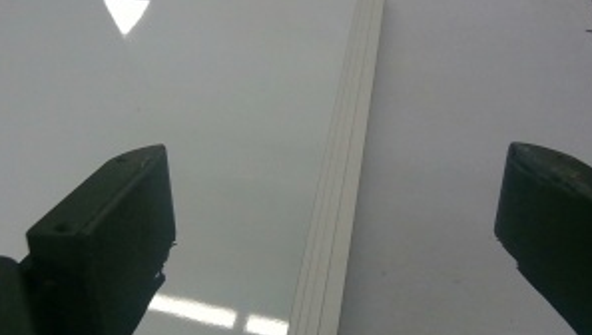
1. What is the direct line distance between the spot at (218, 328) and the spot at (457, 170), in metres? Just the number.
0.122
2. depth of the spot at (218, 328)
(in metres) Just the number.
0.151
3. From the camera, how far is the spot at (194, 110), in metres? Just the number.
0.216
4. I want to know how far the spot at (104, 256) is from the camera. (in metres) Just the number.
0.070
